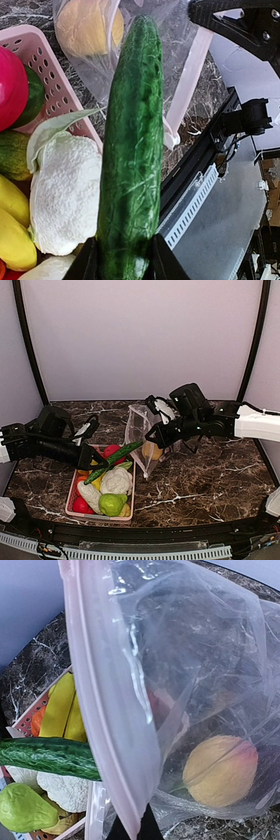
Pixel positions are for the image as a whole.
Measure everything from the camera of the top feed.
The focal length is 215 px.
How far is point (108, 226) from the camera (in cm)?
8.4
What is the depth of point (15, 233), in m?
0.138
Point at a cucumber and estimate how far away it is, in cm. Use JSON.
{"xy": [131, 149], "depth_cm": 9.0}
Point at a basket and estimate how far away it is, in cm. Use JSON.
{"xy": [50, 61], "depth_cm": 20.0}
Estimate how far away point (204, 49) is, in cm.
14.8
